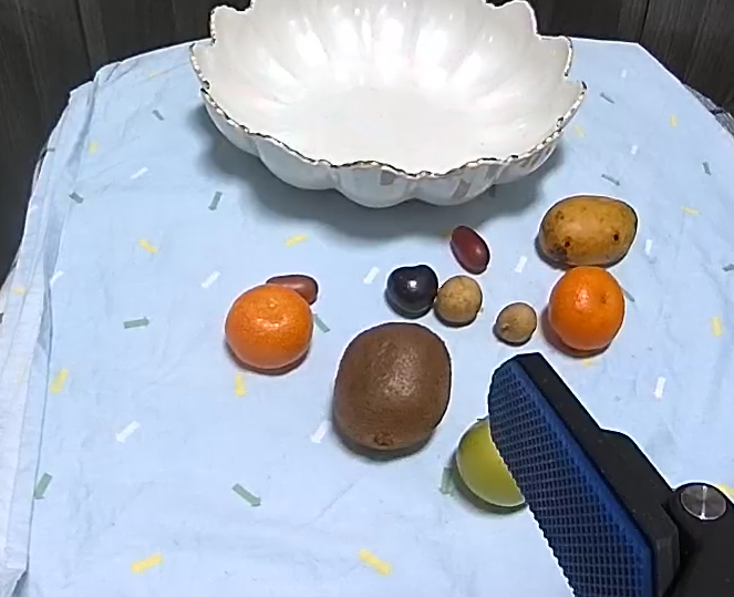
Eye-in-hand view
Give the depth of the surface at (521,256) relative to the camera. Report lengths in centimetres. Roughly 43.1 centimetres.
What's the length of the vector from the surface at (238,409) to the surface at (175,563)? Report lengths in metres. Roughly 0.089 metres.
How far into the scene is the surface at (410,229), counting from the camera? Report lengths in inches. Roughly 17.3 inches.
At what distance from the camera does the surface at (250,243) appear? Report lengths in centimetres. Roughly 41.9 centimetres.
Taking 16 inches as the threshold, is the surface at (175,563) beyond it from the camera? Nope.
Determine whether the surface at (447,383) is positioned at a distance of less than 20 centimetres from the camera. Nope.
